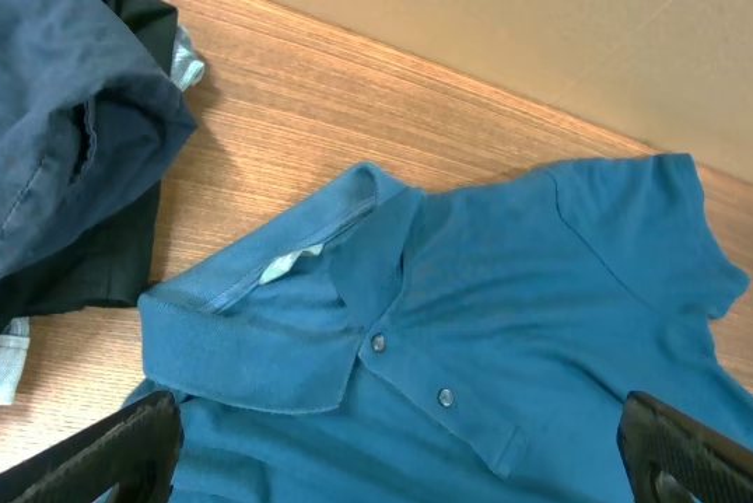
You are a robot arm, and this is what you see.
the collar seen at (291, 315) left or right of hand = left
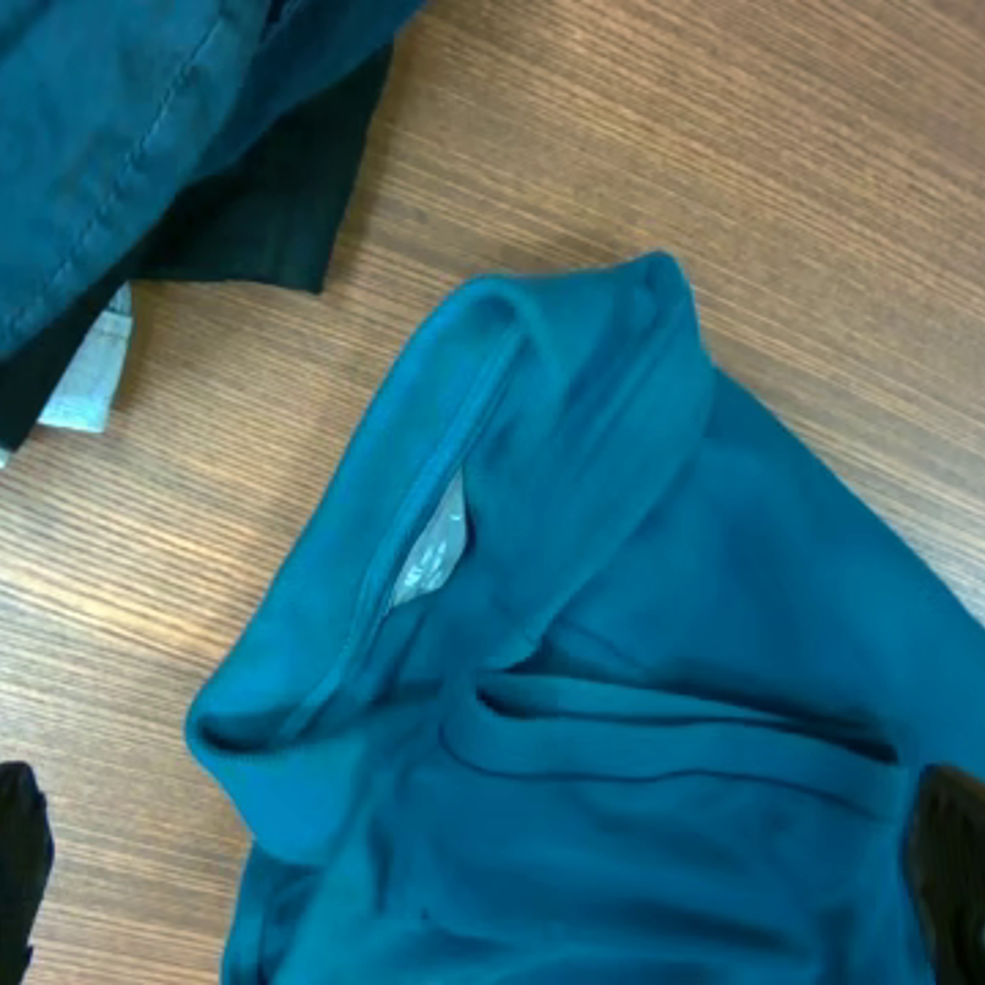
the white label seen at (430, 545) left or right of hand = left
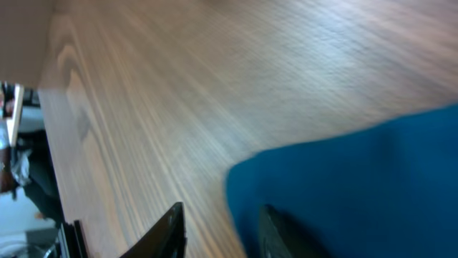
the blue fabric seen at (358, 187) left or right of hand = right
